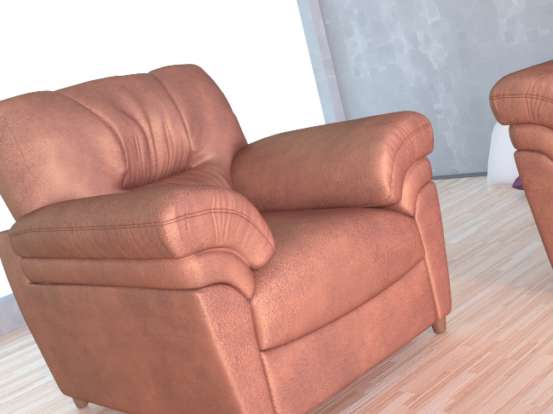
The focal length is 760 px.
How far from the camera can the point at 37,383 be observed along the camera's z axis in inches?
100.0

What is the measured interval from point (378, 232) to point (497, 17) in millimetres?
2447

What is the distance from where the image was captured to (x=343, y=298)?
1.79 metres

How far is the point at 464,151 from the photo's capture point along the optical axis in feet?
14.1

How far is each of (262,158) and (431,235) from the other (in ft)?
1.86

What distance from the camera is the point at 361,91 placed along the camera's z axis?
4688 millimetres

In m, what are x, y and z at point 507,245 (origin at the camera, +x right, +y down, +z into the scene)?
(0.85, 0.14, 2.80)

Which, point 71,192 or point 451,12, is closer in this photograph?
point 71,192

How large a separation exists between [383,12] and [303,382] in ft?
10.3

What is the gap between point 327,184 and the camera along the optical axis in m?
2.07

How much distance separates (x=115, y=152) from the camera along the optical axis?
2.13 meters

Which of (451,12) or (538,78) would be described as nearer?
(538,78)

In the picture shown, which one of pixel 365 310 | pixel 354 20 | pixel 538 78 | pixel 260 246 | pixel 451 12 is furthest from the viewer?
pixel 354 20

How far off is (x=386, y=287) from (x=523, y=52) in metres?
2.40

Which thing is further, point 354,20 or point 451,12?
point 354,20

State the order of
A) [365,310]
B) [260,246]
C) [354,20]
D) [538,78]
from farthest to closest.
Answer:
[354,20], [538,78], [365,310], [260,246]

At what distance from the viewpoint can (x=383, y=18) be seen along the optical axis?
14.5 feet

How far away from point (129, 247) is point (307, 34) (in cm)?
343

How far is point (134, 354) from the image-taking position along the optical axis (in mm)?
1796

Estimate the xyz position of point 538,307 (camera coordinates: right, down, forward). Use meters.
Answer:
(0.73, 0.28, 2.15)

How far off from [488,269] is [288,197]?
32.5 inches

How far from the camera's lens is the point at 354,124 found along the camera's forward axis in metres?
2.11

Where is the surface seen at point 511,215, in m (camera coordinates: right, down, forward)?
(1.00, 0.04, 3.21)
